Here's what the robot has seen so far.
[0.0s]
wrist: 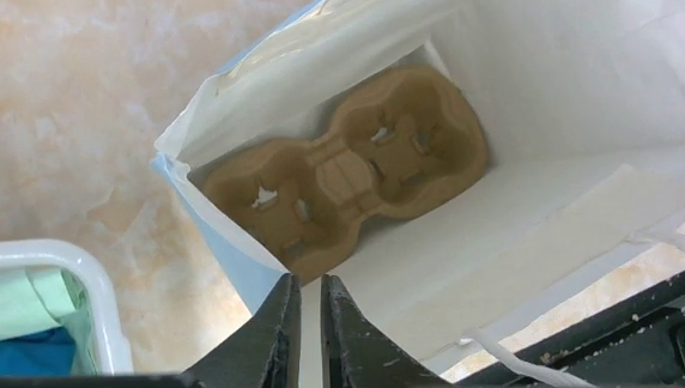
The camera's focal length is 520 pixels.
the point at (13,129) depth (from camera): 36.3 cm
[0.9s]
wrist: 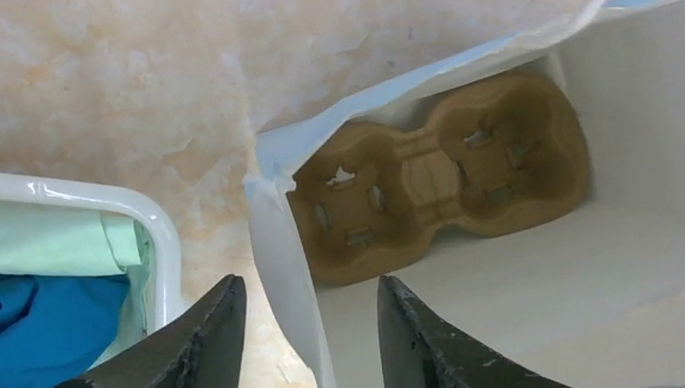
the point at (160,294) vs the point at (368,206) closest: The point at (160,294)
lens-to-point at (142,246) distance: 29.3 cm
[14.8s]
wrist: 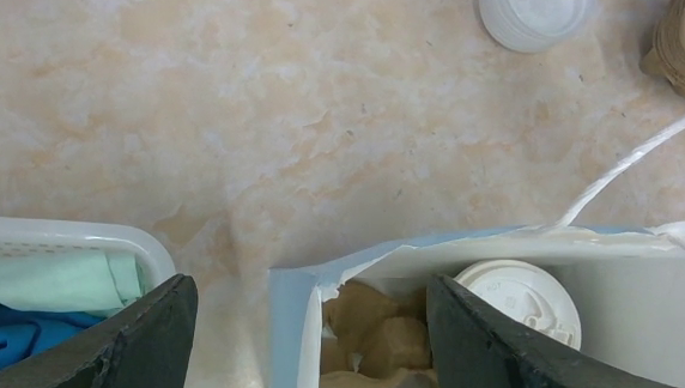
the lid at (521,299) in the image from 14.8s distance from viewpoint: 33.1 cm
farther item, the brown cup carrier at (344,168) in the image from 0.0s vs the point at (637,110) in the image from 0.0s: The brown cup carrier at (344,168) in the image from 0.0s
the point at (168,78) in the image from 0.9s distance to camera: 37.2 cm
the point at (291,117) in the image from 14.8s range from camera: 45.3 cm
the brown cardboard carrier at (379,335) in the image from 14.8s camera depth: 40.1 cm
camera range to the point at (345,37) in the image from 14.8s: 47.5 cm
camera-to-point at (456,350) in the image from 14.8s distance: 11.9 cm
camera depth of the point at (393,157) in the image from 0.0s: 40.4 cm
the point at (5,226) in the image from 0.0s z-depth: 36.1 cm
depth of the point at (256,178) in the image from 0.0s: 37.1 cm
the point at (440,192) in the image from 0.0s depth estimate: 39.1 cm
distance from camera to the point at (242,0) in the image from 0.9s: 37.4 cm
